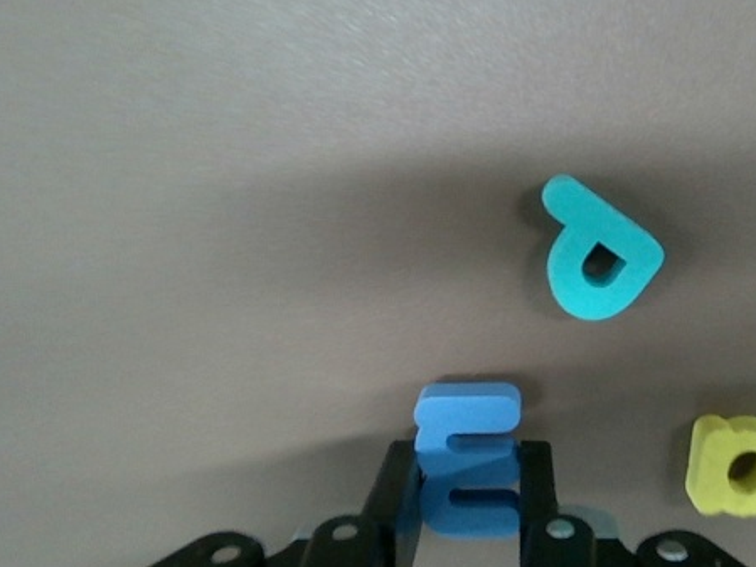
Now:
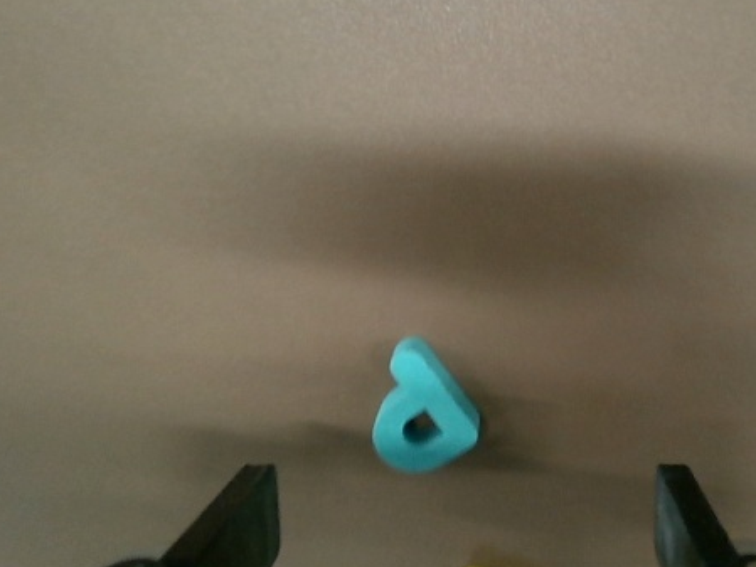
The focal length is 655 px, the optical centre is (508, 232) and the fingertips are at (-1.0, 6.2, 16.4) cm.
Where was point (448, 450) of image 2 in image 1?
[637, 277]
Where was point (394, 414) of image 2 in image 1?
[567, 258]
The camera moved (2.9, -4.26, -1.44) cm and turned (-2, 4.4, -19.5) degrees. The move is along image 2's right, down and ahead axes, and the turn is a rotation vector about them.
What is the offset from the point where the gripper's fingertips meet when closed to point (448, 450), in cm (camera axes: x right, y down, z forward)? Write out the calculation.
In image 1: (637, 277)
Lens distortion: small
With the camera's turn undone = (637, 277) rotated by (2, -4.4, 19.5) degrees = (568, 286)
Shift in y = 286 − 450 = -164 px
Pixels from centre = 286 − 232 = 54 px
Depth = (focal length × move down − pixels from centre × move ahead) ÷ shift = (655 × (-4.26) − 54 × (-1.44)) ÷ (-164) = (-2790.3 − (-77.76)) ÷ (-164) = -2712.54 ÷ (-164) = 16.5 cm
Right of the camera = (x − centre x) × depth ÷ focal length = (448 − 508) × 16.5 ÷ 655 = -1.5 cm
Down from the camera = (y − centre y) × depth ÷ focal length = (450 − 232) × 16.5 ÷ 655 = 5.5 cm
From the fingertips = (right, down, depth) − fingertips = (-1.5, 5.5, 16.5) − (-1.0, 6.2, 16.4) = (-0.5, -0.7, 0.1) cm
Between the fingers? yes
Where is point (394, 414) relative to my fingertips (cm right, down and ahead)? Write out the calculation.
In image 1: (567, 258)
Lens distortion: small
With the camera's turn undone = (567, 258) rotated by (2, -4.4, 19.5) degrees = (509, 245)
Shift in y = 245 − 414 = -169 px
Pixels from centre = 245 − 232 = 13 px
Depth = (focal length × move down − pixels from centre × move ahead) ÷ shift = (655 × (-4.26) − 13 × (-1.44)) ÷ (-169) = (-2790.3 − (-18.72)) ÷ (-169) = -2771.58 ÷ (-169) = 16.4 cm
Right of the camera = (x − centre x) × depth ÷ focal length = (394 − 508) × 16.4 ÷ 655 = -2.9 cm
Down from the camera = (y − centre y) × depth ÷ focal length = (414 − 232) × 16.4 ÷ 655 = 4.6 cm
From the fingertips = (right, down, depth) − fingertips = (-2.9, 4.6, 16.4) − (-1.0, 6.2, 16.4) = (-1.9, -1.6, 0.0) cm
Between the fingers? maybe
